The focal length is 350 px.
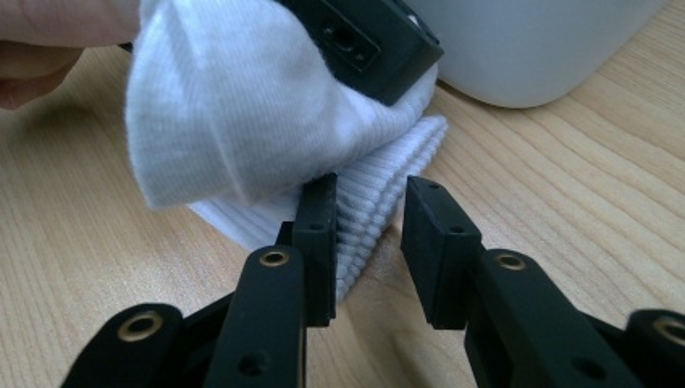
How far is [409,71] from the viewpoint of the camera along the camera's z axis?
102mm

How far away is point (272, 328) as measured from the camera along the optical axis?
0.168 ft

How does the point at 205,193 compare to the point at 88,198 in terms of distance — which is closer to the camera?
the point at 205,193

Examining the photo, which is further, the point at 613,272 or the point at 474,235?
the point at 613,272

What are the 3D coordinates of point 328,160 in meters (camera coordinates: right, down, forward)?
(-0.003, -0.008, 0.086)

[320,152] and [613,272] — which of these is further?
[613,272]

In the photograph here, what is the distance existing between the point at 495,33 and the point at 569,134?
5.1 centimetres

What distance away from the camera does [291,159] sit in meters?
0.077

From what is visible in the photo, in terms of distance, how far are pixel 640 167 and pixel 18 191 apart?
227 mm

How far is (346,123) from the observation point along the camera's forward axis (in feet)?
0.278

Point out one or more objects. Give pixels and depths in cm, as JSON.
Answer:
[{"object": "cloth", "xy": [243, 122], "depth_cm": 7.5}]

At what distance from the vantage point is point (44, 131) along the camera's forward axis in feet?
0.477

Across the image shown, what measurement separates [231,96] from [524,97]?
0.104 m

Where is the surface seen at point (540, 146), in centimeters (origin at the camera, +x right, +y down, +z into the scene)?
(7.2, -1.7, 12.8)

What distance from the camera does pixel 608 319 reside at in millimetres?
100

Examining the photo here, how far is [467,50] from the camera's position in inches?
4.70

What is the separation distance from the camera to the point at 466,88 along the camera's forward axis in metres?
0.132

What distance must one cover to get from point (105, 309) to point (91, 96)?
0.098 m
